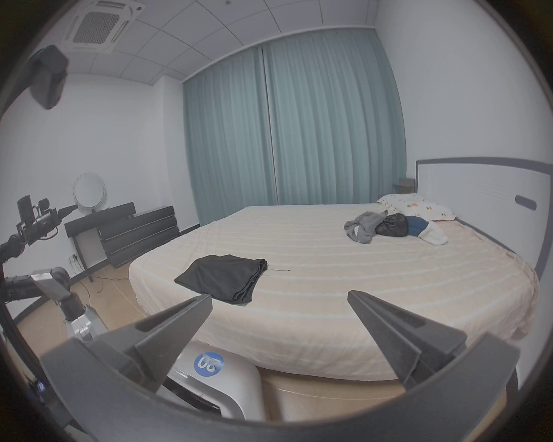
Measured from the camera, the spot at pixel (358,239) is 65.8 centimetres away.
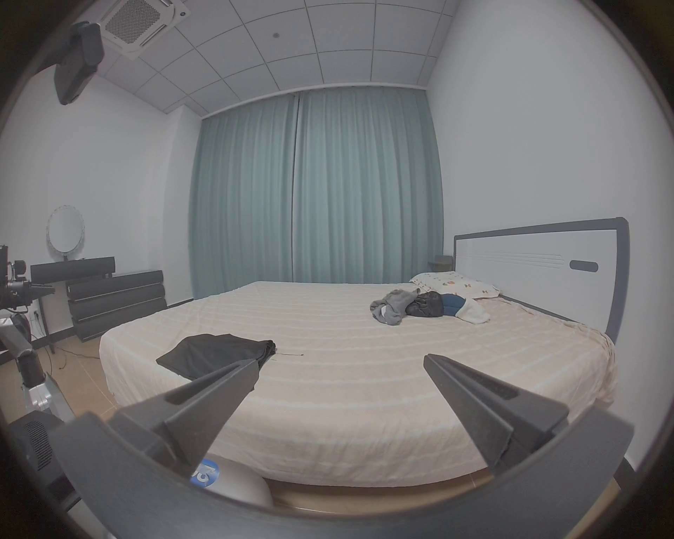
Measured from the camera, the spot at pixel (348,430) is 26.5 centimetres away.
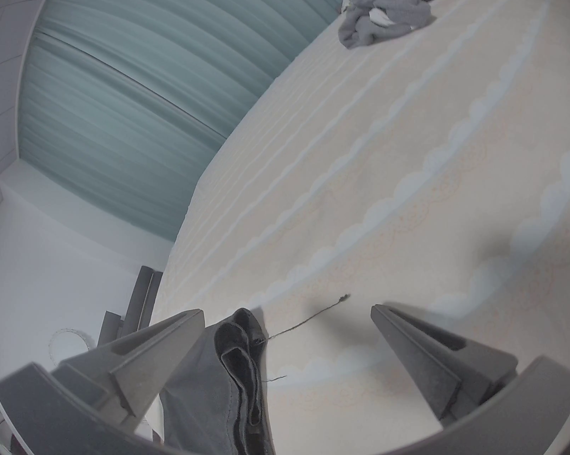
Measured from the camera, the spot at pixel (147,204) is 171.6 centimetres away.
